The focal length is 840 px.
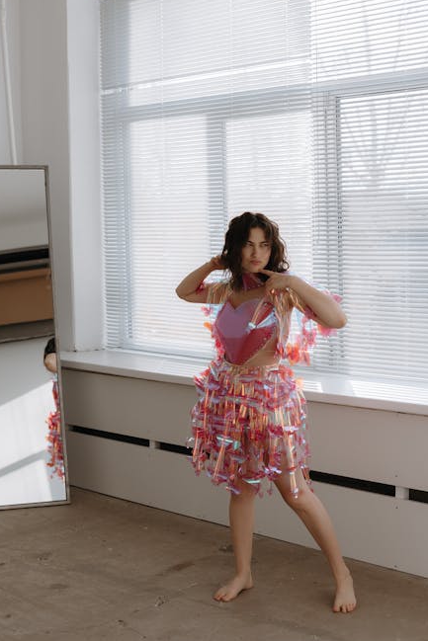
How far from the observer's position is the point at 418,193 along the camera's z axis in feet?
11.2

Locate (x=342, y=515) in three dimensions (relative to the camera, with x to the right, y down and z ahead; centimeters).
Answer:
(51, 77, 334)

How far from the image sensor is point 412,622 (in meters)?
2.80

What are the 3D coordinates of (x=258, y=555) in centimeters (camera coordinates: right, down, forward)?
(18, 95, 341)

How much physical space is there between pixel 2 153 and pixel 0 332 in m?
1.08

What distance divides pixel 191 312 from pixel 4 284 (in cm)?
92

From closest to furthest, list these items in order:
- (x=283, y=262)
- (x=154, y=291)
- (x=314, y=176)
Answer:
(x=283, y=262) → (x=314, y=176) → (x=154, y=291)

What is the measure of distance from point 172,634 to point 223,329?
103 centimetres

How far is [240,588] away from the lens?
3046 mm

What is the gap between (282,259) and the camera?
2979 mm

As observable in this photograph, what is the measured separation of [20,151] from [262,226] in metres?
2.19

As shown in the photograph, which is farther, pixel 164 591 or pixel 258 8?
pixel 258 8

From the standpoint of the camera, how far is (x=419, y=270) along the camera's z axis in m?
3.42

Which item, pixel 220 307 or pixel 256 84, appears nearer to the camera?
pixel 220 307

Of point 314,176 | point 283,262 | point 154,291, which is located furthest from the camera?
point 154,291

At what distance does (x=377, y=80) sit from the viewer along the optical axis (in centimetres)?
348

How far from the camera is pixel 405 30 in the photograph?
3405mm

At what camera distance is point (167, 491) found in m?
3.97

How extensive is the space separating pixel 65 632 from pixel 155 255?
2.13m

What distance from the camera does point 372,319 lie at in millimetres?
3572

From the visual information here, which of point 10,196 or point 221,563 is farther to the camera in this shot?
point 10,196

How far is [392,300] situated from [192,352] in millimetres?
1157

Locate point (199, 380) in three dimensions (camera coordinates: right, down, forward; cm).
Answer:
(-5, 22, 311)
